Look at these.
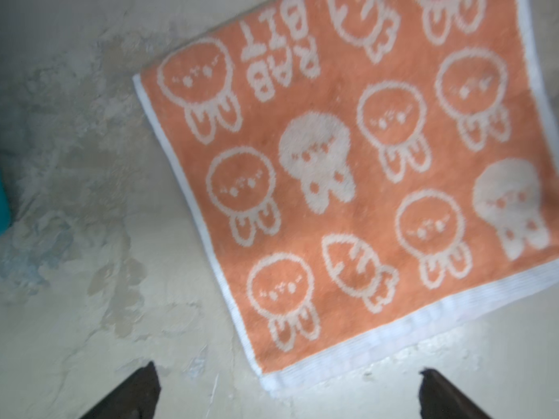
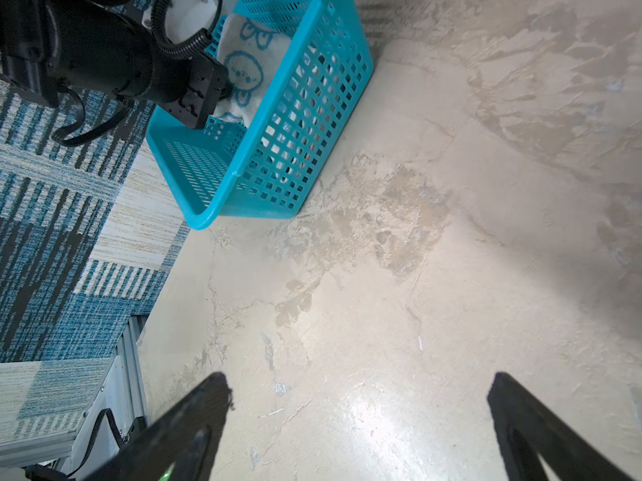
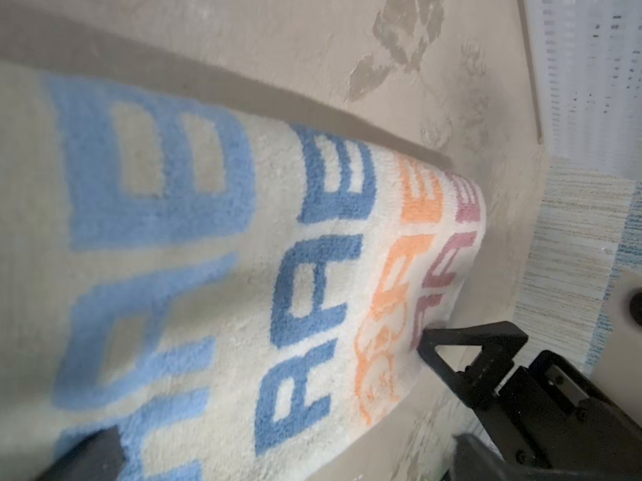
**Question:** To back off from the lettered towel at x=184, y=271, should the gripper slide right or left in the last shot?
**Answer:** right

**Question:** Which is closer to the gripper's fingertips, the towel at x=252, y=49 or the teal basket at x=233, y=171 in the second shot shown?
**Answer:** the teal basket

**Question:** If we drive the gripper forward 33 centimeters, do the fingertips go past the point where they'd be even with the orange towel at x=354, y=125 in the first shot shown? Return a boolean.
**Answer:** true

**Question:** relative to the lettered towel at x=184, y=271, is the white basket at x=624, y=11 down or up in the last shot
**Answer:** up

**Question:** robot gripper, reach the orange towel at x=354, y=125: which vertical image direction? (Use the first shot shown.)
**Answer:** up

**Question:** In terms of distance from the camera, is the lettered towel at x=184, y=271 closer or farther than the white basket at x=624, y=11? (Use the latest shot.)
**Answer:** closer

